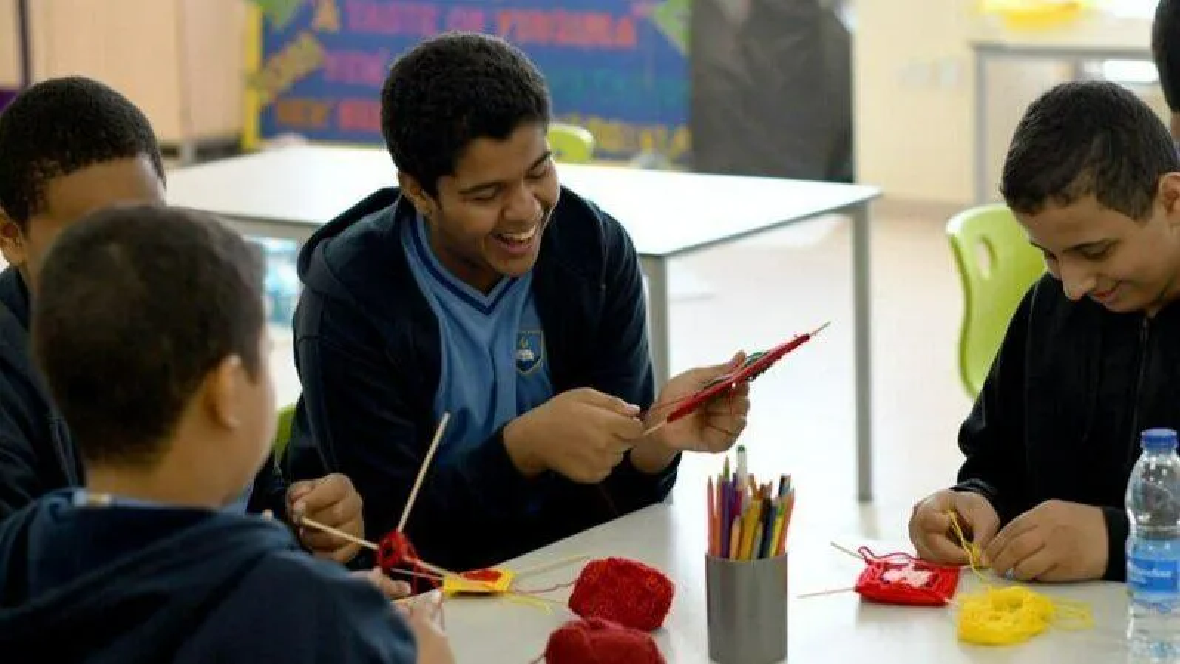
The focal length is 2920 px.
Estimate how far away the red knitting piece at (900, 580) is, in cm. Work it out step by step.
Edge pixels: (859, 573), (957, 588)
Actual span: about 10.0 cm
Span in pixels = sqrt((957 - 859)^2 + (588 - 573)^2) = 99 px
Depth = focal length * actual span / span in pixels = 2920 * 10.0 / 99 = 294.9 cm
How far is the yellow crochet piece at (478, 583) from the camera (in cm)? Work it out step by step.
Edge pixels: (441, 582), (514, 580)
Actual span: about 7.4 cm
Span in pixels = sqrt((514 - 441)^2 + (582 - 580)^2) = 73 px
Depth = focal length * actual span / span in pixels = 2920 * 7.4 / 73 = 296.0 cm
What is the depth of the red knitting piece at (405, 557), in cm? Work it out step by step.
Edge pixels: (382, 537), (423, 592)
Actual span: about 6.7 cm
Span in pixels = sqrt((423 - 382)^2 + (592 - 537)^2) = 69 px
Depth = focal length * actual span / span in pixels = 2920 * 6.7 / 69 = 283.5 cm
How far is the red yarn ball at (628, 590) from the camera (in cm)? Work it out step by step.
Edge pixels: (573, 582), (672, 604)
Actual span: about 10.0 cm
Span in pixels = sqrt((672 - 573)^2 + (604 - 582)^2) = 101 px
Depth = focal length * actual span / span in pixels = 2920 * 10.0 / 101 = 289.1 cm
